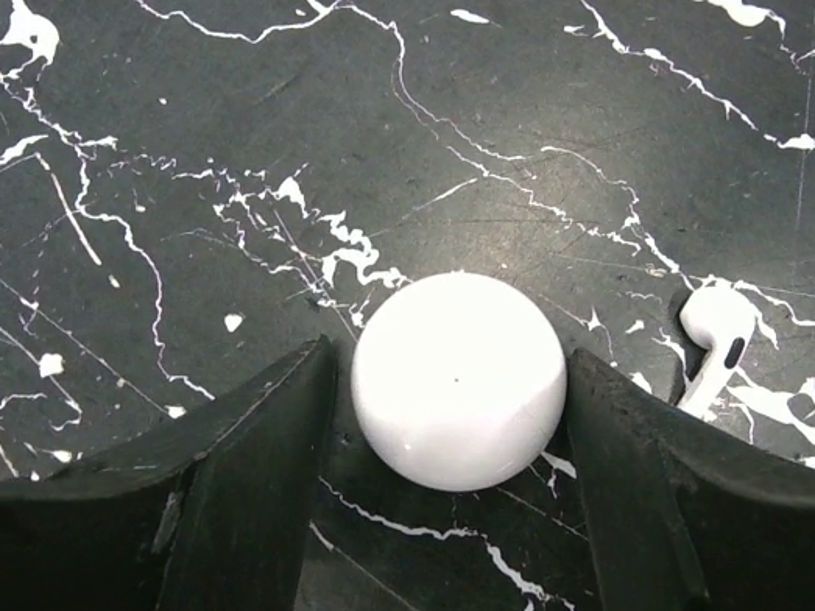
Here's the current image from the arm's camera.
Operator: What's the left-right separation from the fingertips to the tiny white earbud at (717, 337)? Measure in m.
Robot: 0.064 metres right
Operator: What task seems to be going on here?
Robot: The gripper seems to be picking up or setting down a round white object on a dark marbled surface.
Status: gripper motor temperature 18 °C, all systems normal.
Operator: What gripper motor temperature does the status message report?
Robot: 18 °C
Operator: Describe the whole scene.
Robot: Two dark gripper fingers reach in from the bottom of the view, with a smooth, round white object between them. A white wireless earbud lies to the right. The surface beneath is black with white marble-like veins.
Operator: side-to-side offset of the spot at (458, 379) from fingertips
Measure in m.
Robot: 0.003 metres right
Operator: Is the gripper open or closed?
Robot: Partly open, around a white object
